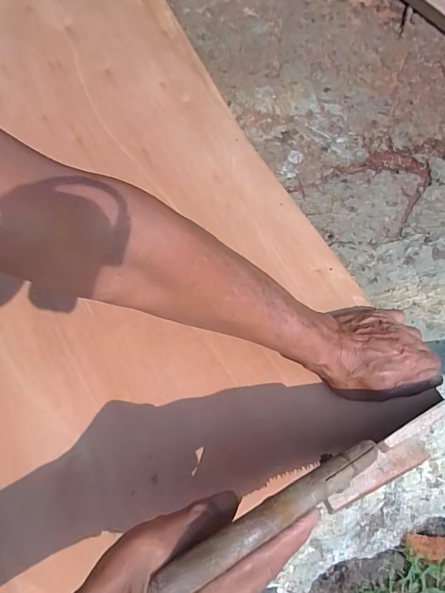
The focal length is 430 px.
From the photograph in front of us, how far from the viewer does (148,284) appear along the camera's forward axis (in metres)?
0.305

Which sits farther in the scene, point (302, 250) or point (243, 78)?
point (243, 78)

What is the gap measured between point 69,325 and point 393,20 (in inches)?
37.91

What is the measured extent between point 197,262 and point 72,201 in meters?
0.085

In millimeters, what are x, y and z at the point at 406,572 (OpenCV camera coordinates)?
(220, 330, 465)

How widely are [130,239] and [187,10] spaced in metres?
0.893

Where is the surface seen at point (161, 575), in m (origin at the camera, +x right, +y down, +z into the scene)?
(-0.030, 0.146, 0.223)

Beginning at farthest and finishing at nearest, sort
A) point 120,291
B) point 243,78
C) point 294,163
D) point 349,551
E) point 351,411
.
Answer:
point 243,78
point 294,163
point 349,551
point 351,411
point 120,291

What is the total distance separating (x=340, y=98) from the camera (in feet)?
2.619

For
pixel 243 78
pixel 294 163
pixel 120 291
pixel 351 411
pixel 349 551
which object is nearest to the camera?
pixel 120 291

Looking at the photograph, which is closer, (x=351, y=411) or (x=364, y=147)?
(x=351, y=411)

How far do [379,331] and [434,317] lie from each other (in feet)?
0.597

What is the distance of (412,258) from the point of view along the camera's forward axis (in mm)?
591

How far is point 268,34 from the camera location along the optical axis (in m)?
0.917

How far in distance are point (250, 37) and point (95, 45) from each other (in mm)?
327

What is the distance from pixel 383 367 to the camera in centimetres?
38.8

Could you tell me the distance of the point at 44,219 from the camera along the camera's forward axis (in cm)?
24.5

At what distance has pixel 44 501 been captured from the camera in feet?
1.378

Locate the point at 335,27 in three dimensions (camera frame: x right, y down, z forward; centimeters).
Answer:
(25.2, -57.7, 92.4)

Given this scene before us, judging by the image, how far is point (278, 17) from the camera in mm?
931

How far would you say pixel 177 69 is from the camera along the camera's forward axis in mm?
721

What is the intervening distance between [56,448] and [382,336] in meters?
0.338

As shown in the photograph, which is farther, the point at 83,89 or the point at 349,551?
the point at 83,89
